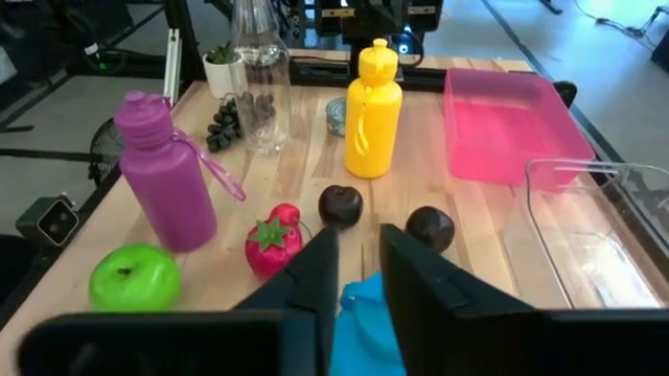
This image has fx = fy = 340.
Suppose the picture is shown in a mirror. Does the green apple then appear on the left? no
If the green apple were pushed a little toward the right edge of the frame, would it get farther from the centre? no
